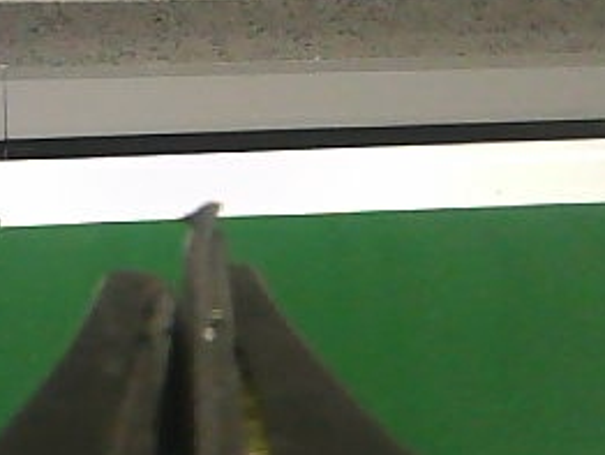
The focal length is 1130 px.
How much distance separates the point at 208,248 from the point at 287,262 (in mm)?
306

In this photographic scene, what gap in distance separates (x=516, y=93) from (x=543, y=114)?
2.4 centimetres

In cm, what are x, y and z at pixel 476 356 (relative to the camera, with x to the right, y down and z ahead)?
(5.7, 4.2, 39.2)

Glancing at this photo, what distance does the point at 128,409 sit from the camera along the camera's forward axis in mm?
87

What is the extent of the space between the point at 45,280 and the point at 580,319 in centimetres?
18.8

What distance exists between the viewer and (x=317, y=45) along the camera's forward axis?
1.973 ft

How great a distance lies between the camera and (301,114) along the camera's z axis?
629 mm

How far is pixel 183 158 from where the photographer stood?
61.8 cm

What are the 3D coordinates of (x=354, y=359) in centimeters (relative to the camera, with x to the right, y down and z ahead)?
(1.7, 4.3, 38.6)

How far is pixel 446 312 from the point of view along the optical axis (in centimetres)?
41.1

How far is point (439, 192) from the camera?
607 mm

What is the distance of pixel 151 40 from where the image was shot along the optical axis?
58.2cm

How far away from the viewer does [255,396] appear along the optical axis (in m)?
0.087

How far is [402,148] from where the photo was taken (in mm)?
643

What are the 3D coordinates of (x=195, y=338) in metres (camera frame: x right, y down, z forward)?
(-0.009, 0.010, 0.099)

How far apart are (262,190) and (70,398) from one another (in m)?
0.506

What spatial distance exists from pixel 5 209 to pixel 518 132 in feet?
0.968

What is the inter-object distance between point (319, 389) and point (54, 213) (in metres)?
0.489
